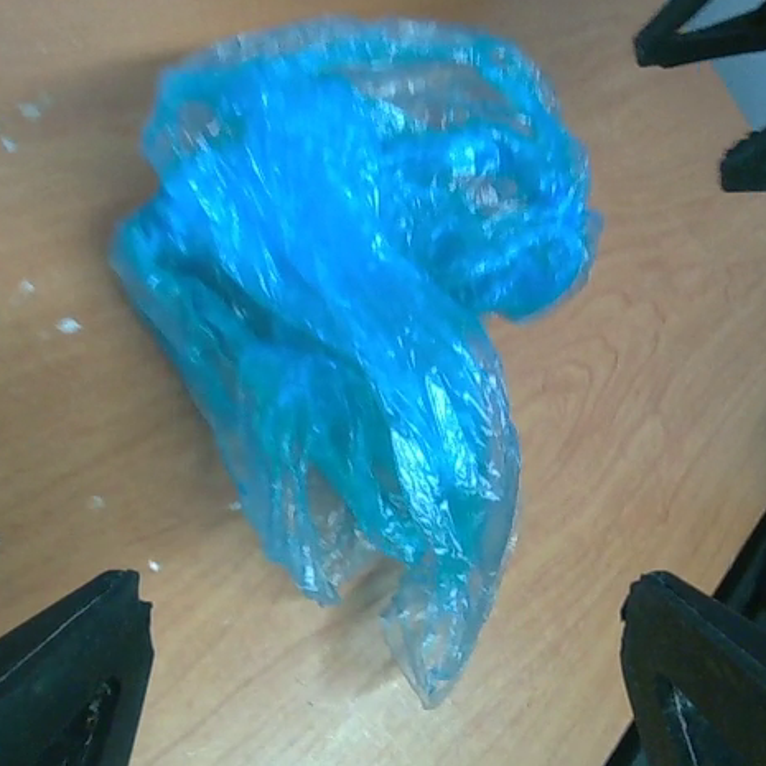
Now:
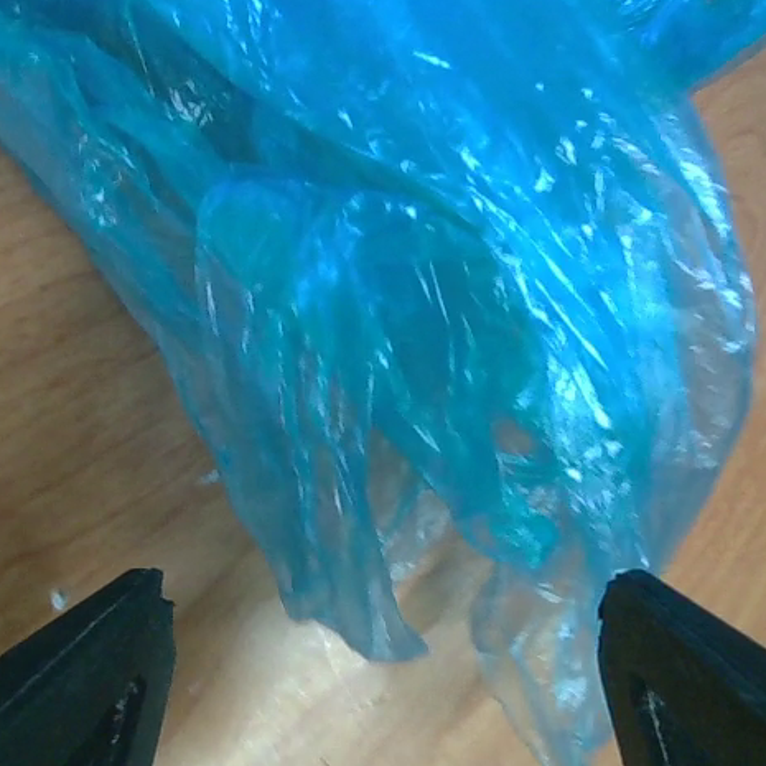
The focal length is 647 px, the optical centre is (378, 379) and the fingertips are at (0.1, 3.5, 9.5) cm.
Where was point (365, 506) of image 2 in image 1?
[303, 498]
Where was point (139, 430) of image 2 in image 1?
[199, 476]
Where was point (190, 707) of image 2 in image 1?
[222, 633]
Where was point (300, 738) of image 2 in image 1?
[284, 662]
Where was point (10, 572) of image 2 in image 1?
[131, 547]
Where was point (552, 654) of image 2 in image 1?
[424, 621]
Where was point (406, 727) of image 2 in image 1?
[352, 666]
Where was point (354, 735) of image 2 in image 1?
[318, 666]
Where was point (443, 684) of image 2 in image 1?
[377, 646]
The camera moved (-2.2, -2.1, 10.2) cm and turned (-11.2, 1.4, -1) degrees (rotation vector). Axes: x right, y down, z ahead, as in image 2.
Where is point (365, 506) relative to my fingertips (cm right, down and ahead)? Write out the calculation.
Match in image 1: (303, 498)
Lens distortion: small
Without the rotation = (303, 498) rotated by (11.2, -1.4, 1) degrees = (287, 369)
Shift in y = 369 - 506 = -137 px
Pixels from centre = 369 - 379 = -10 px
Depth = (focal length * move down - pixels from centre * move ahead) / shift = (647 * (-2.1) - (-10) * 10.2) / (-137) = (-1358.7 - (-102)) / (-137) = -1256.7 / (-137) = 9.2 cm
Right of the camera = (x - centre x) * depth / focal length = (365 - 378) * 9.2 / 647 = -0.2 cm
Down from the camera = (y - centre y) * depth / focal length = (506 - 379) * 9.2 / 647 = 1.8 cm
Offset = (right, down, depth) - fingertips = (-0.2, 1.8, 9.2) - (0.1, 3.5, 9.5) = (-0.3, -1.7, -0.3) cm
If I closed now, would that point be between the fingertips? maybe
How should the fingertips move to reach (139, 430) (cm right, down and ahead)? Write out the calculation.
Match in image 1: (199, 476)
Lens distortion: small
Without the rotation = (199, 476) rotated by (11.2, -1.4, 1) degrees = (183, 346)
Shift in y = 346 - 430 = -84 px
Pixels from centre = 346 - 379 = -33 px
Depth = (focal length * move down - pixels from centre * move ahead) / shift = (647 * (-2.1) - (-33) * 10.2) / (-84) = (-1358.7 - (-336.6)) / (-84) = -1022.1 / (-84) = 12.2 cm
Right of the camera = (x - centre x) * depth / focal length = (139 - 378) * 12.2 / 647 = -4.5 cm
Down from the camera = (y - centre y) * depth / focal length = (430 - 379) * 12.2 / 647 = 1.0 cm
Offset = (right, down, depth) - fingertips = (-4.5, 1.0, 12.2) - (0.1, 3.5, 9.5) = (-4.6, -2.5, 2.7) cm
If I closed now, would that point be between the fingertips? no
